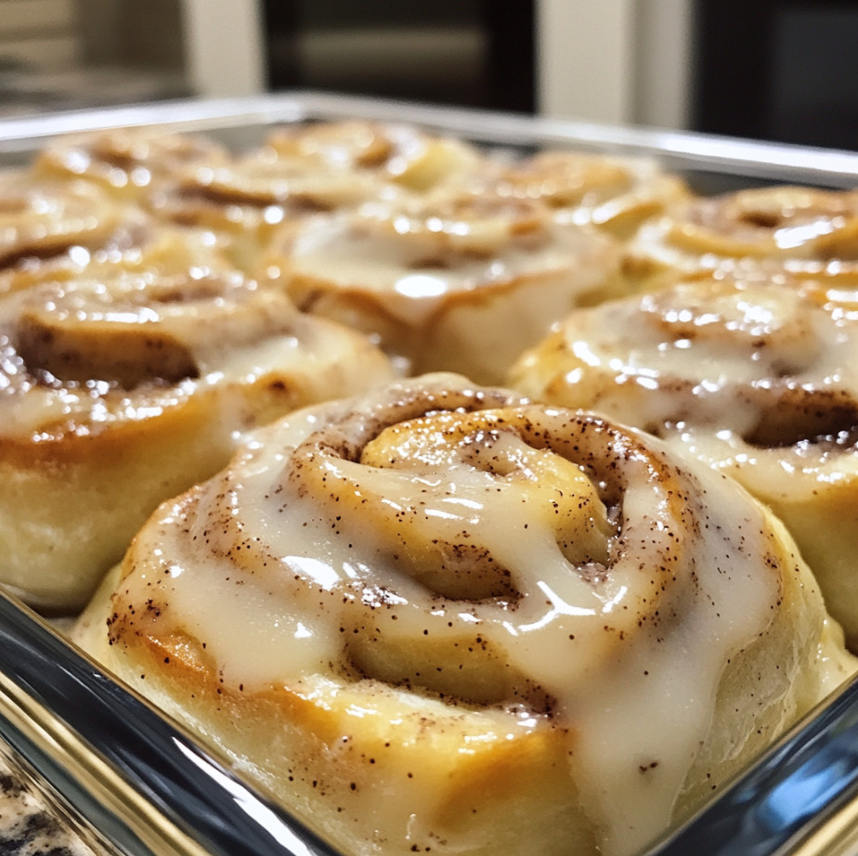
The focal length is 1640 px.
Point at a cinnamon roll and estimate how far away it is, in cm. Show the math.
Pixel: (447, 277)
Endpoints: (263, 271), (617, 279)
Span in pixels = √((617 − 263)² + (279 − 271)²) = 354 px
Physical span ≈ 8.3 cm
Distance = focal length × physical span / span in pixels = 1640 × 8.3 / 354 = 38.5 cm
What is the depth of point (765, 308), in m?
0.329
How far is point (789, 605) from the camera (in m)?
0.270
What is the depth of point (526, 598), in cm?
25.6
